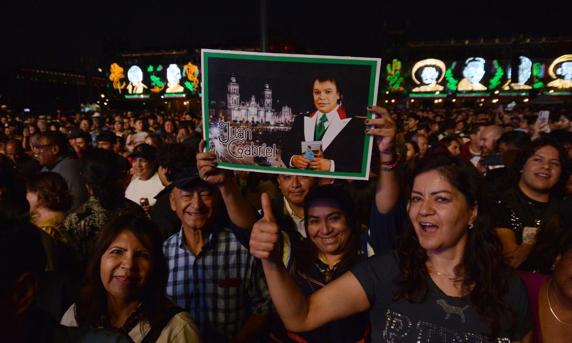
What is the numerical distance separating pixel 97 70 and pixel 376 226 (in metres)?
66.9

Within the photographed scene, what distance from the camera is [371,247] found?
2.55 meters

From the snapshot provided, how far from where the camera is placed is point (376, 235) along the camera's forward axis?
2500 millimetres

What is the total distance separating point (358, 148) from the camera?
2170mm

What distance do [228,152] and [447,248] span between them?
129 centimetres

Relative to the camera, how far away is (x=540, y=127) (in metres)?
8.04

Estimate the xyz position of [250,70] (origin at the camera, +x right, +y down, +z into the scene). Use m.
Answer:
(-0.19, -0.55, 2.13)

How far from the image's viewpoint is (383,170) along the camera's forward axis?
7.55 feet

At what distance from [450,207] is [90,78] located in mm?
58770

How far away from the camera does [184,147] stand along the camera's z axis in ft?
14.2

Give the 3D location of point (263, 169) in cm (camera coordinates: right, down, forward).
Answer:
(-13, -1, 224)

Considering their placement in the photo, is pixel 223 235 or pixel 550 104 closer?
pixel 223 235

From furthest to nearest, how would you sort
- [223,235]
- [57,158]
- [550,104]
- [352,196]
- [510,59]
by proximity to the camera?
1. [510,59]
2. [550,104]
3. [57,158]
4. [352,196]
5. [223,235]

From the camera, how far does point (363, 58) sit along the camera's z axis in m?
2.05

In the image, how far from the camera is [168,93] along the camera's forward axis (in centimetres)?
4531

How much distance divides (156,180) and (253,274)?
2.69 meters

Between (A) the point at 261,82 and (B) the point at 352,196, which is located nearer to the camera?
(A) the point at 261,82

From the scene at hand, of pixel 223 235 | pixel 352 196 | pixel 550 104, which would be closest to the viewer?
pixel 223 235

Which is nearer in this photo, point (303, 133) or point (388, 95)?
point (303, 133)

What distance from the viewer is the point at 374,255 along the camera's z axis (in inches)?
82.0

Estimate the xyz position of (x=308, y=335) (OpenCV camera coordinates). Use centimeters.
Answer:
(14, 101, 240)

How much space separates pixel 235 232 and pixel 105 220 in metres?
1.57

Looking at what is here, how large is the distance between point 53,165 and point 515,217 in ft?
18.3
